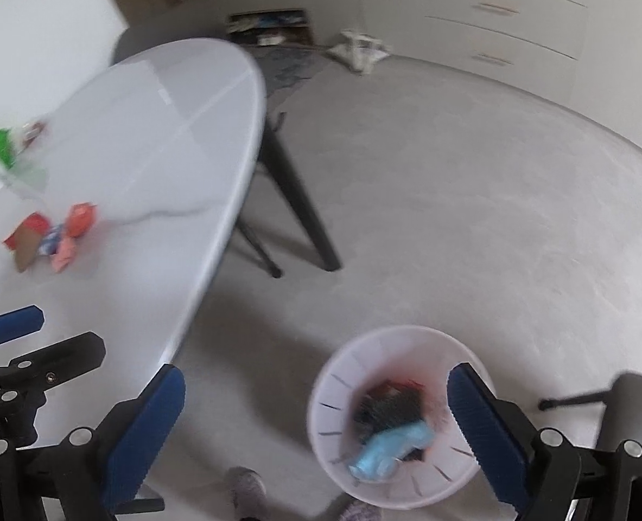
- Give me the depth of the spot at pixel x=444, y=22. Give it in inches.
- Approximately 51.3 inches
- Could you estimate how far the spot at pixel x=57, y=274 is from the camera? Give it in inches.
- Approximately 13.5 inches
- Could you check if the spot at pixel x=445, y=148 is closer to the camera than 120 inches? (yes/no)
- Yes
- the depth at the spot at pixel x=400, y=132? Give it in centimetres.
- Approximately 137.2 centimetres
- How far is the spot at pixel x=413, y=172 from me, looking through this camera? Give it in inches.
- Approximately 49.1 inches
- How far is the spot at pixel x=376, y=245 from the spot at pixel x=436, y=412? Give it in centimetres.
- Approximately 66.2 centimetres
